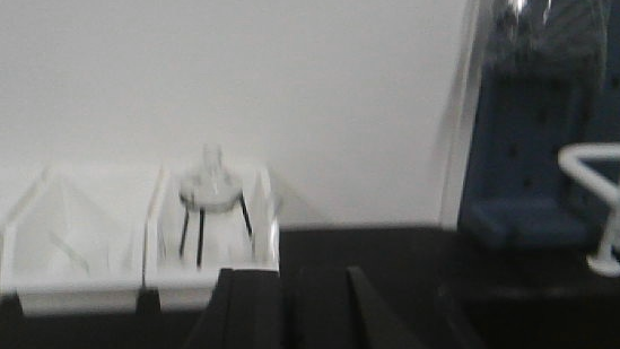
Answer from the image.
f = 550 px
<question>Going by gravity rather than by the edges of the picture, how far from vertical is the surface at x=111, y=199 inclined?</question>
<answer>9°.</answer>
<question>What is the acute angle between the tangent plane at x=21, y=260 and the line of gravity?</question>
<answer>12°.</answer>
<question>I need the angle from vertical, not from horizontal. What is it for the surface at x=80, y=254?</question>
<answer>62°.</answer>
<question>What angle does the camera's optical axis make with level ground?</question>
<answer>23°.</answer>
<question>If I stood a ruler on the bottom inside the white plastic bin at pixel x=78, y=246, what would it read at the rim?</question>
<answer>3 in.</answer>
